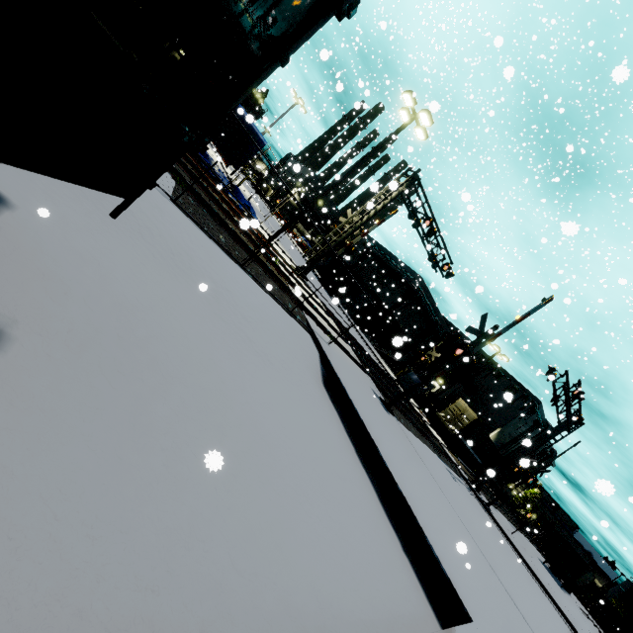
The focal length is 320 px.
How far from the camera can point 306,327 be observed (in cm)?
996

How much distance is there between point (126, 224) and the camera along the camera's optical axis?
4832 mm

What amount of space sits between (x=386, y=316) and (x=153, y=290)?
42172mm

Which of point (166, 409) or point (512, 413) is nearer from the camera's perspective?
point (166, 409)

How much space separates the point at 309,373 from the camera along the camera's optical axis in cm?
796

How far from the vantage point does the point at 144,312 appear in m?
3.69

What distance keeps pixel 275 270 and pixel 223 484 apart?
9735mm

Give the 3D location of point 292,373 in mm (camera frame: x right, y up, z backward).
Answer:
(-514, -1206, -6711)

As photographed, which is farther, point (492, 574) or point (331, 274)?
point (331, 274)

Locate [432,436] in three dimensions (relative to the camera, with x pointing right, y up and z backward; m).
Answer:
(8.97, -9.27, -24.42)

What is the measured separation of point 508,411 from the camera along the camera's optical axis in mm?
54906

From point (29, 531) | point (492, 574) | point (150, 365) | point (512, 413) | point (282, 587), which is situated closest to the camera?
point (29, 531)

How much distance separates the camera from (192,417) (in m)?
3.15

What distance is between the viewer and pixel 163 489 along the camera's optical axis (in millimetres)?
2359

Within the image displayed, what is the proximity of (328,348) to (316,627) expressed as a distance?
24.9 ft

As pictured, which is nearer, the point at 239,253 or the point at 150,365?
the point at 150,365

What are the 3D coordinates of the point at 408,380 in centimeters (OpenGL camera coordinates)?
(345, -238, -1181)

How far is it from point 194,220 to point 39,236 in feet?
13.4

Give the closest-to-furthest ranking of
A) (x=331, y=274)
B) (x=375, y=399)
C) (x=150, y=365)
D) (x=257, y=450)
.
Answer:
1. (x=150, y=365)
2. (x=257, y=450)
3. (x=375, y=399)
4. (x=331, y=274)

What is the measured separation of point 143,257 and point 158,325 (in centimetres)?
149

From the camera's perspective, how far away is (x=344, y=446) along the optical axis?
256 inches

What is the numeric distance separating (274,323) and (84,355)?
485 cm

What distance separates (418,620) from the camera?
4246mm
